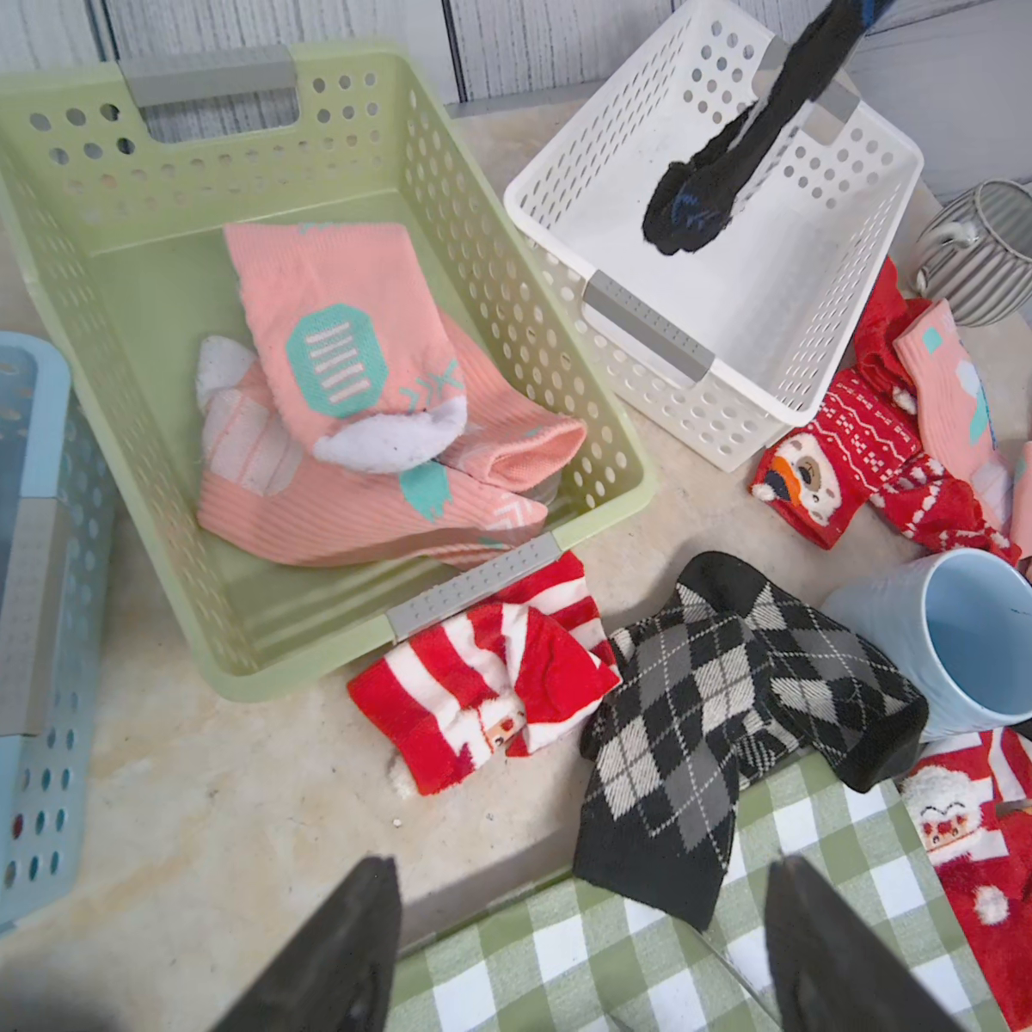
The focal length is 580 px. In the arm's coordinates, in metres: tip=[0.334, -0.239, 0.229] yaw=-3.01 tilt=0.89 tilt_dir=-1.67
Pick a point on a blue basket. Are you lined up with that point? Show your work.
Blue basket: pixel (45, 467)
Spot straight below the gripper: (449, 823)
Gap right in the image ≈ -0.162 m
Gap up in the image ≈ 0.116 m
Image right, in the arm's axes = (cos(yaw), sin(yaw)) = (cos(-3.01), sin(-3.01)) = (-0.991, -0.131)
Image up, in the arm's axes = (-sin(yaw), cos(yaw)) = (0.131, -0.991)
Move = gap right * image right + gap up * image up = -0.162 * (-0.991, -0.131) + 0.116 * (0.131, -0.991) = (0.176, -0.094) m
New position = tip + move = (0.334, -0.239) + (0.176, -0.094) = (0.510, -0.333) m
Distance to move = sqrt(0.176^2 + (-0.094)^2) = 0.200 m
Lined up (within 0.02 m)? 0.200 >= 0.02, so no
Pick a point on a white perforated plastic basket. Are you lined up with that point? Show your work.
White perforated plastic basket: pixel (721, 328)
Spot straight below the gripper: (449, 823)
Gap right in the image ≈ 0.177 m
Gap up in the image ≈ 0.315 m
Image right, in the arm's axes = (cos(yaw), sin(yaw)) = (cos(-3.01), sin(-3.01)) = (-0.991, -0.131)
Image up, in the arm's axes = (-sin(yaw), cos(yaw)) = (0.131, -0.991)
Move = gap right * image right + gap up * image up = 0.177 * (-0.991, -0.131) + 0.315 * (0.131, -0.991) = (-0.134, -0.335) m
New position = tip + move = (0.334, -0.239) + (-0.134, -0.335) = (0.200, -0.574) m
Distance to move = sqrt((-0.134)^2 + (-0.335)^2) = 0.361 m
Lined up (within 0.02 m)? 0.361 >= 0.02, so no
